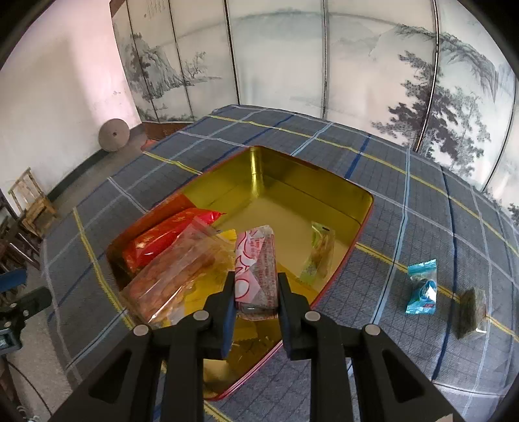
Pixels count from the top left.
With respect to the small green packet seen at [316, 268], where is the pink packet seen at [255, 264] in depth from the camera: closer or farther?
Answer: closer
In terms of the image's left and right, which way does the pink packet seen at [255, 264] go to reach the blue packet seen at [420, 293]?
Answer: right
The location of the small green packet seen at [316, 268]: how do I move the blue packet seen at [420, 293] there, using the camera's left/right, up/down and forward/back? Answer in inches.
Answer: 4.0 left, 1.0 up, 2.0 forward
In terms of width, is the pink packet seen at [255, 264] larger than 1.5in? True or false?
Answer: False
